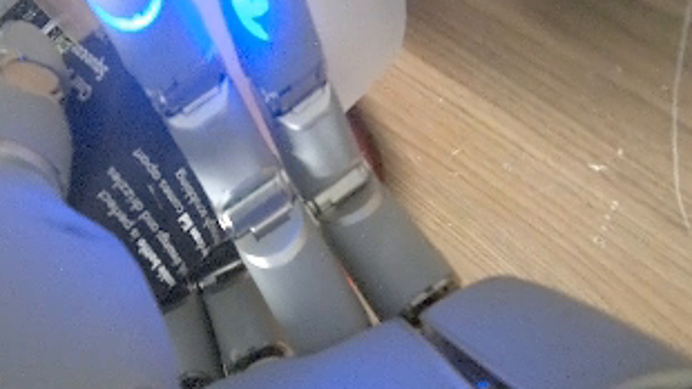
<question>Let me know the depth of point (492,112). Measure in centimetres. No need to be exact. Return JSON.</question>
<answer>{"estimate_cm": 23}</answer>
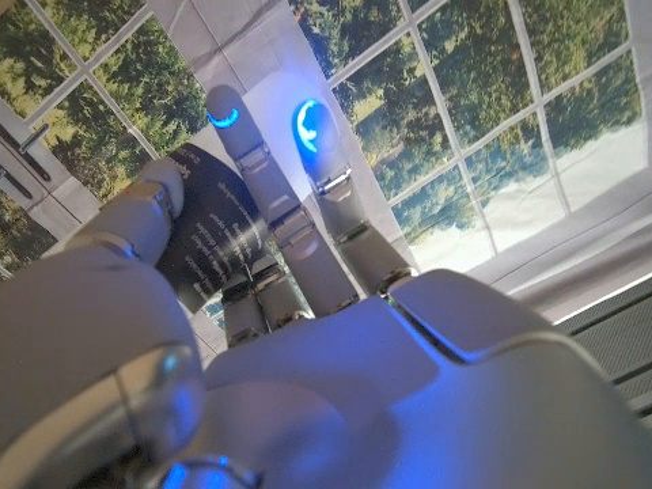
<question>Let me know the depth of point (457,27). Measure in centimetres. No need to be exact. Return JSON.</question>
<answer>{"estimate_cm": 46}</answer>
